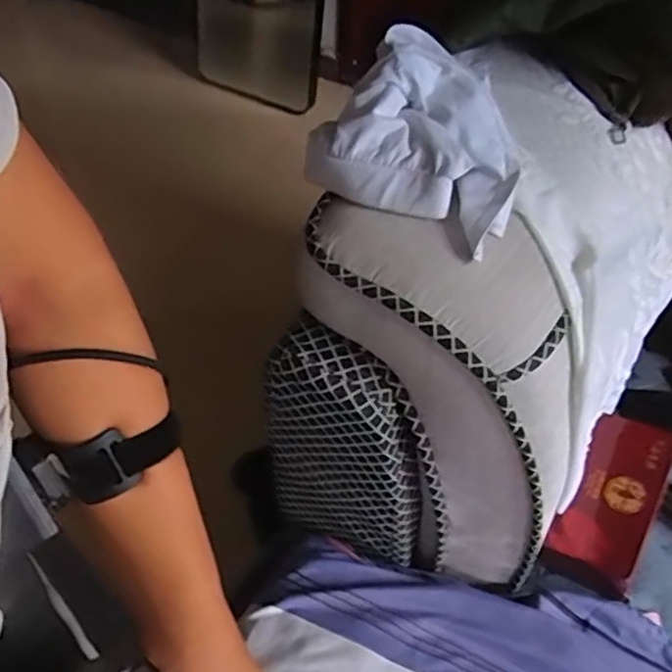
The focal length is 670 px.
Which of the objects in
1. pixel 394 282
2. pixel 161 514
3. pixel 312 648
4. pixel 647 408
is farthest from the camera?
pixel 647 408

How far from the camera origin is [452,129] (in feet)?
1.959

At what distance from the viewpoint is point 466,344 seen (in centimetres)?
57.2

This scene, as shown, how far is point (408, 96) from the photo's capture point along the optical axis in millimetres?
607

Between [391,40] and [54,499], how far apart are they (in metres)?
0.494

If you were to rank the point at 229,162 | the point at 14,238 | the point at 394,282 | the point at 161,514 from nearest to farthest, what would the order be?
the point at 14,238 → the point at 161,514 → the point at 394,282 → the point at 229,162

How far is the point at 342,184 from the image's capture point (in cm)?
60.1

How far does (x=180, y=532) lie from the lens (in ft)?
1.249

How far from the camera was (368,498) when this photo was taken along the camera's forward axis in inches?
29.83

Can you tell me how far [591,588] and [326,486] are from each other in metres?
0.351

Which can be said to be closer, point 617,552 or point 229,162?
point 617,552

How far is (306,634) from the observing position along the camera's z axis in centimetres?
76.2

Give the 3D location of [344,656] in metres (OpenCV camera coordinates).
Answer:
(0.009, 0.355, 0.741)

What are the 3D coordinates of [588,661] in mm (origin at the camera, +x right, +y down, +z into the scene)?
(287, 370, 761)

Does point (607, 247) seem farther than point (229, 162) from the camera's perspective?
No

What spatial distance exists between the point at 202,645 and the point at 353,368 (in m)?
0.316

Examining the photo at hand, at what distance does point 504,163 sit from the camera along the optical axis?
1.990 feet

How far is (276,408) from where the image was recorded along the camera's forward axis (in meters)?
0.713

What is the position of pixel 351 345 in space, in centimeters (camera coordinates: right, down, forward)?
(1.5, 0.9, 65.4)

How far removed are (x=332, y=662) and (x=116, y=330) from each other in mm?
542

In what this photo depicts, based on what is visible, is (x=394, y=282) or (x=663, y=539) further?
(x=663, y=539)

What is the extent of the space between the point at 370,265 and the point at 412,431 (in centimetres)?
19.0

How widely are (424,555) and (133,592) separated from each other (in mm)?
515
